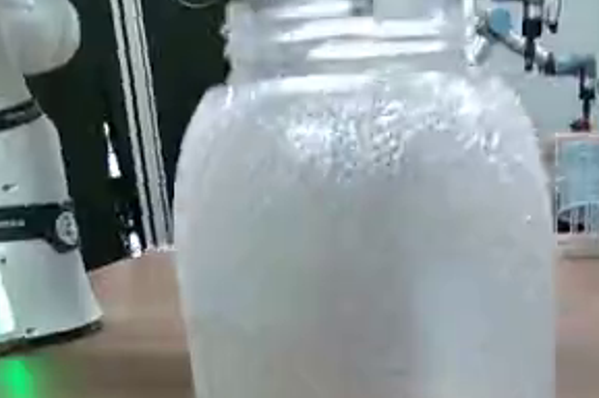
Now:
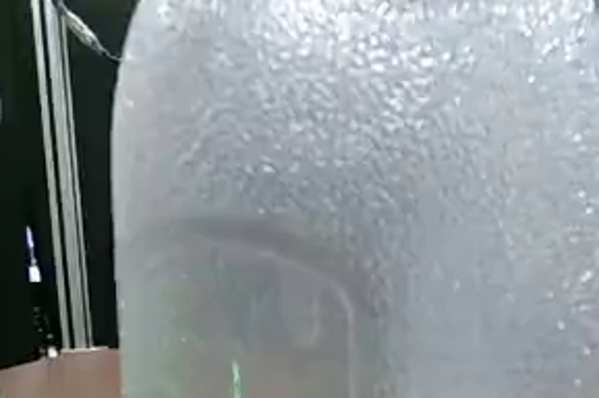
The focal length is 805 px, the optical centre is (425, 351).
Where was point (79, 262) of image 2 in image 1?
[157, 162]
